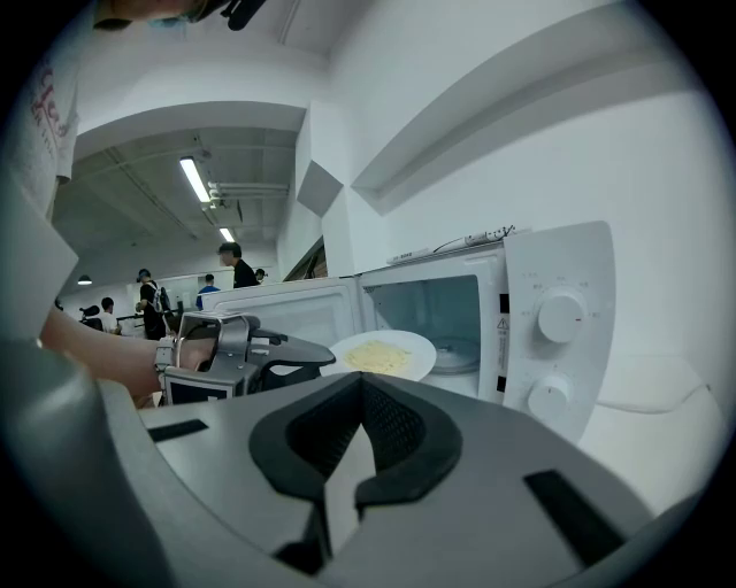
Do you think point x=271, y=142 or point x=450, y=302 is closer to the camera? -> Point x=450, y=302
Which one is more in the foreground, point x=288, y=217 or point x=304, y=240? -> Point x=304, y=240
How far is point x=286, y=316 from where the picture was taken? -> 36cm
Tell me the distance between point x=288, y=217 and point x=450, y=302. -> 319cm
